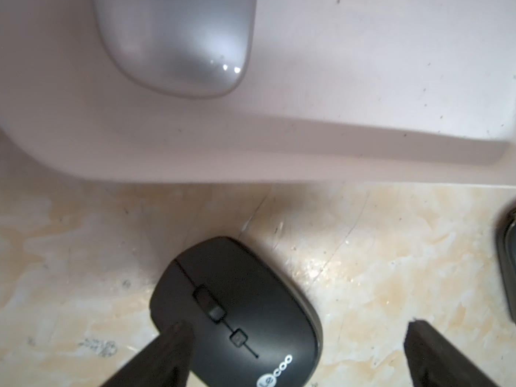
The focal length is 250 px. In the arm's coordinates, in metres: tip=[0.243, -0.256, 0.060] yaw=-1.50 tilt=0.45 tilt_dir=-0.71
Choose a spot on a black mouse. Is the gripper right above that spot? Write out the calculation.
Black mouse: at (255, 321)
Going straight down, the gripper lands at: (277, 297)
Error right in the picture: about -0.012 m
Error up in the picture: about -0.009 m
Picture right, in the arm's axes = (cos(yaw), sin(yaw)) = (cos(-1.50), sin(-1.50)) = (0.071, -0.997)
Picture up, in the arm's axes = (-sin(yaw), cos(yaw)) = (0.997, 0.071)
Move = error right * picture right + error up * picture up = -0.012 * (0.071, -0.997) + (-0.009) * (0.997, 0.071) = (-0.010, 0.011) m
Goal = tip + move = (0.243, -0.256) + (-0.010, 0.011) = (0.233, -0.245) m
Length of the move = sqrt((-0.010)^2 + 0.011^2) = 0.015 m
Lined up (within 0.02 m)? 0.015 < 0.02, so yes
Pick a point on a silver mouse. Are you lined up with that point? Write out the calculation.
Silver mouse: at (176, 25)
Going straight down, the gripper lands at: (277, 297)
Error right in the picture: about -0.037 m
Error up in the picture: about 0.108 m
Picture right, in the arm's axes = (cos(yaw), sin(yaw)) = (cos(-1.50), sin(-1.50)) = (0.071, -0.997)
Picture up, in the arm's axes = (-sin(yaw), cos(yaw)) = (0.997, 0.071)
Move = error right * picture right + error up * picture up = -0.037 * (0.071, -0.997) + 0.108 * (0.997, 0.071) = (0.105, 0.045) m
Goal = tip + move = (0.243, -0.256) + (0.105, 0.045) = (0.348, -0.211) m
Length of the move = sqrt(0.105^2 + 0.045^2) = 0.114 m
Lined up (within 0.02 m)? 0.114 >= 0.02, so no
